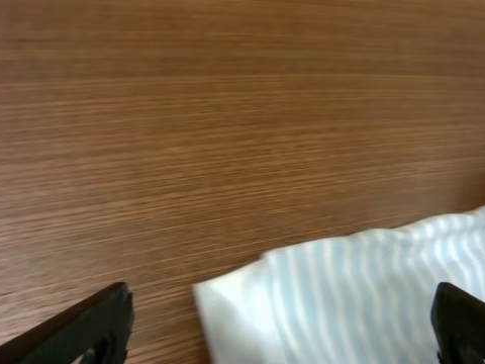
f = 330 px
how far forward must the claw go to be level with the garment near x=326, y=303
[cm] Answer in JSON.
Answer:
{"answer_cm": 5}
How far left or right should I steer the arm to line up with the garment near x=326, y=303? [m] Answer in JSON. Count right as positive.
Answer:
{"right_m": 0.02}
